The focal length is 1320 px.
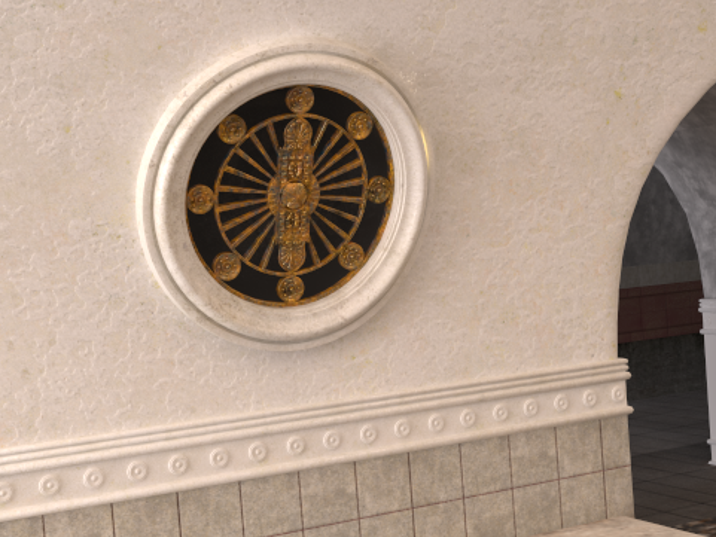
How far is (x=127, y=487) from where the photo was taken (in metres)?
5.05

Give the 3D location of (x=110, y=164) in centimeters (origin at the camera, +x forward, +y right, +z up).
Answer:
(485, -88, 37)

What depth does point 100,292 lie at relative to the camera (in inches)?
195

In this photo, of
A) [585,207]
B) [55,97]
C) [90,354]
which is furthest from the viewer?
[585,207]

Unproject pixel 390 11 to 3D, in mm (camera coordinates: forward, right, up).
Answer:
(5045, 127, 980)

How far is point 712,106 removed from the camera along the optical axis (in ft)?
27.9

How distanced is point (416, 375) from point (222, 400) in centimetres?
85

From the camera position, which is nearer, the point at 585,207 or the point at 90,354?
the point at 90,354

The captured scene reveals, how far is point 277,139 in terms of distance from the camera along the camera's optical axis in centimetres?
561

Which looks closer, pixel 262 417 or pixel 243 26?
pixel 243 26

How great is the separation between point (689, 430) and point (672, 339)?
18.5ft

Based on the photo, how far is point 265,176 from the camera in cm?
565

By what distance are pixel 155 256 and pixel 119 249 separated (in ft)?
0.43

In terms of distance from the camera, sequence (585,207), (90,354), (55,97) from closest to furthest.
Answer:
1. (55,97)
2. (90,354)
3. (585,207)

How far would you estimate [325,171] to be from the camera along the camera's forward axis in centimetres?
566

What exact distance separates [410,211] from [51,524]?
1811mm

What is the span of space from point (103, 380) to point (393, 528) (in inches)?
54.5

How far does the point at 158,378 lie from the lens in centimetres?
510

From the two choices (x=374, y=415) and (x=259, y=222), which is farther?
(x=374, y=415)

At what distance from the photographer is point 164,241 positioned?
4922mm

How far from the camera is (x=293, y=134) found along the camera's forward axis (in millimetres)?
5082

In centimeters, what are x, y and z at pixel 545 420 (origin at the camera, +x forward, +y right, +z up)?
(586, 84, -68)

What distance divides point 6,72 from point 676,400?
9.58 metres
